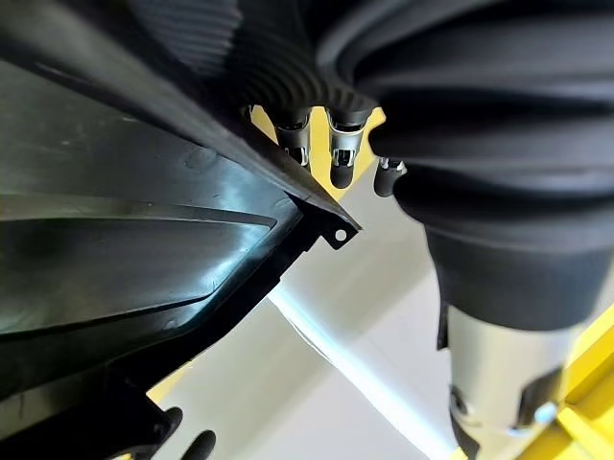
Q1. What is the depth value of point x=456, y=386? A rough figure will do.
A1. 7 centimeters

Q2. Which sits further from the lens, point x=246, y=32 or point x=357, y=130?
A2. point x=357, y=130

Q3. For this image, is point x=395, y=416 less than 70 centimeters away from the camera?
A3. yep

Q4. I want to know how far point x=43, y=150 is from the camera. A rough figure will do.
A4. 6 centimeters

Q5. please estimate depth for point x=177, y=47
A rough figure will do.
A5. 6 centimeters

